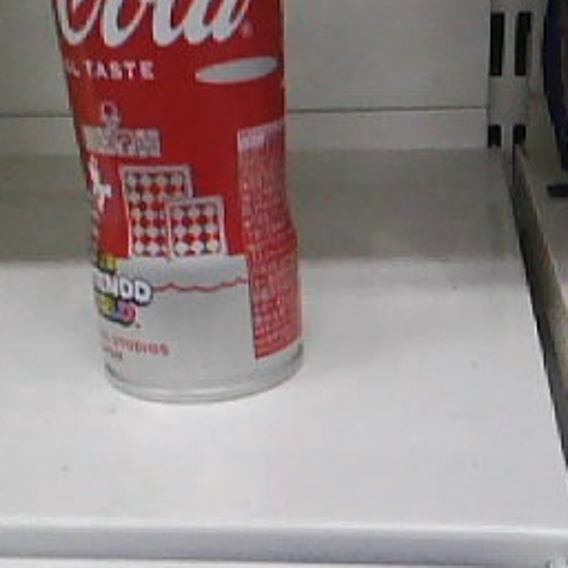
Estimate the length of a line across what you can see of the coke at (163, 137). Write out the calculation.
Actual span ≈ 4.8 cm
Endpoints: (78, 143), (284, 130)
Span in pixels = √((284 − 78)² + (143 − 130)²) = 206 px
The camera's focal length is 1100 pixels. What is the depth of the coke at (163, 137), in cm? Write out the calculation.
Distance from the camera = focal length × actual span ÷ span in pixels = 1100 × 4.8 ÷ 206 = 25.6 cm
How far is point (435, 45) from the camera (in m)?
0.51
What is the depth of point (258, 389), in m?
0.27
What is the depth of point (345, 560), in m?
0.21
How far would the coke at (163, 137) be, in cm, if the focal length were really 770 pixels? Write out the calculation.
Distance from the camera = focal length × actual span ÷ span in pixels = 770 × 4.8 ÷ 206 = 17.9 cm
